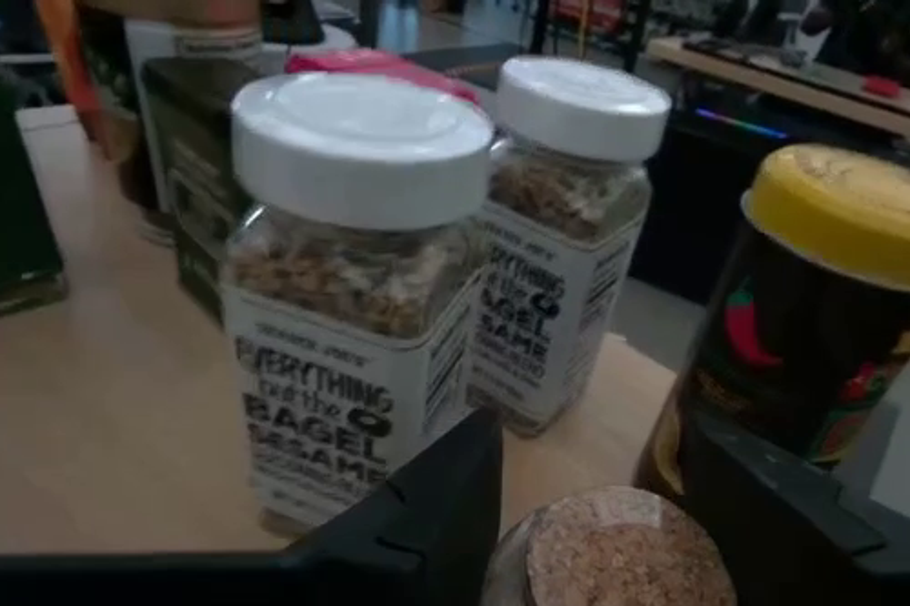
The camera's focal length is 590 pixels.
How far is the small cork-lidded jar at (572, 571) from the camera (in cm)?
8.0
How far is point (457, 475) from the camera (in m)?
0.08
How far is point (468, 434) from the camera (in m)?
0.09
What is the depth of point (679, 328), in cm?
202.4
